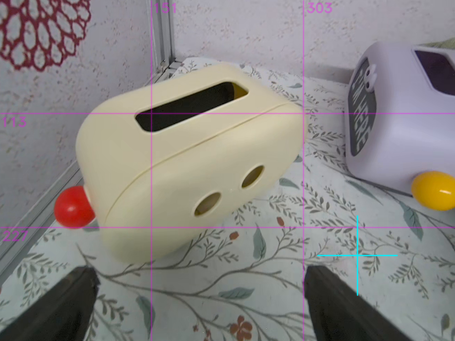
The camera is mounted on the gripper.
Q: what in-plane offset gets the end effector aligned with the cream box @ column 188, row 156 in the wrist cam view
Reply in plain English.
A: To point right at the cream box @ column 188, row 156, I need to shift 1.1 cm to the left and 2.0 cm up.
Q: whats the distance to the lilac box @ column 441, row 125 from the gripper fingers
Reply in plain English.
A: The separation between the fingertips and the lilac box @ column 441, row 125 measures 21.5 cm.
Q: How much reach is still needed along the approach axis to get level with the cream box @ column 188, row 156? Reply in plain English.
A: Looking down the gripper's axis, the fingertips are behind the cream box @ column 188, row 156 by 6.1 cm.
